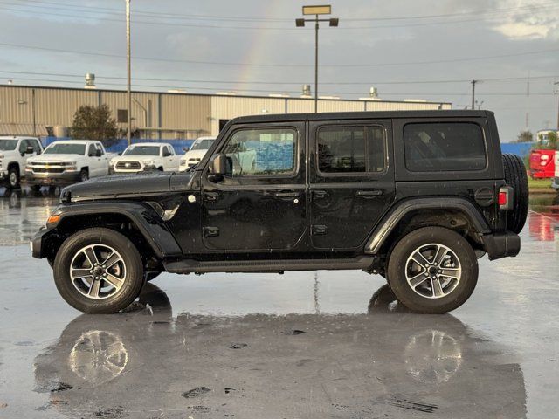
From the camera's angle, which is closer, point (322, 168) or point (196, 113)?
point (322, 168)

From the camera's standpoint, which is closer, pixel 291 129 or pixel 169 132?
pixel 291 129

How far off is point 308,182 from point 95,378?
296cm

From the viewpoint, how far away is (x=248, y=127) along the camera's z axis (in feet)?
22.9

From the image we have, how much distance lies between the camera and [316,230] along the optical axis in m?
6.85

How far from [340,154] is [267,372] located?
108 inches

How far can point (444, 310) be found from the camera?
683 cm

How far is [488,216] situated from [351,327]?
1859 millimetres

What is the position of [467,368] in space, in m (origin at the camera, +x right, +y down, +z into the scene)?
(1.43, 1.21, 5.11)

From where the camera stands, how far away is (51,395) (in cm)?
455

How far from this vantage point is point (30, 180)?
24656 millimetres

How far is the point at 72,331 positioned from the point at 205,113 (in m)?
67.6

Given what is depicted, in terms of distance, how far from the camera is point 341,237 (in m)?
6.87

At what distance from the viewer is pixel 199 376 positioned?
16.2 ft

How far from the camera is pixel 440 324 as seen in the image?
6.48 m

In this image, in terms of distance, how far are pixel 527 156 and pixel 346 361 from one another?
33.5 meters

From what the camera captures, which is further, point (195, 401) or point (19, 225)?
point (19, 225)

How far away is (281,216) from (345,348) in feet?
5.61

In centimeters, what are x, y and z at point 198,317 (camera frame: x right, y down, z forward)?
(-81, 108, 673)

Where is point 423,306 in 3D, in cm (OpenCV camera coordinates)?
(146, 99, 684)

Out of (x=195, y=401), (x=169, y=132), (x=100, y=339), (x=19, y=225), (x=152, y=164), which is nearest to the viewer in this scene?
(x=195, y=401)

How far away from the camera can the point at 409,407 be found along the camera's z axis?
431 cm

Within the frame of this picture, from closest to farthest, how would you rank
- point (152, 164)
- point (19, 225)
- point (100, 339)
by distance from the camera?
1. point (100, 339)
2. point (19, 225)
3. point (152, 164)
